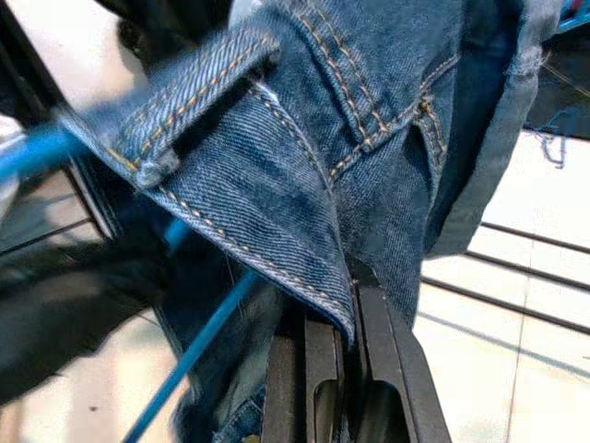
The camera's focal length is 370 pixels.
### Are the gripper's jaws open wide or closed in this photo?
The jaws are closed, pinching the edge of the fabric.

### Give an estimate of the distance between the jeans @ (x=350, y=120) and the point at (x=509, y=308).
92.7 cm

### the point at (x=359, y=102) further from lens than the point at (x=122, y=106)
Yes

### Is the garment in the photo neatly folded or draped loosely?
It is draped loosely, not neatly folded.

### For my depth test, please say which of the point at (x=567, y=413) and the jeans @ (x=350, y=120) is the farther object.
The point at (x=567, y=413)

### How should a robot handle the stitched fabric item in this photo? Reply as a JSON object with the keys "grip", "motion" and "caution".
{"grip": "pinch a thick seam or edge firmly", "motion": "lift slowly and smoothly", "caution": "avoid snagging the fabric on the nearby cord or bars"}

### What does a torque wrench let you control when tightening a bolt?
It lets you control how much turning force is applied to the bolt.

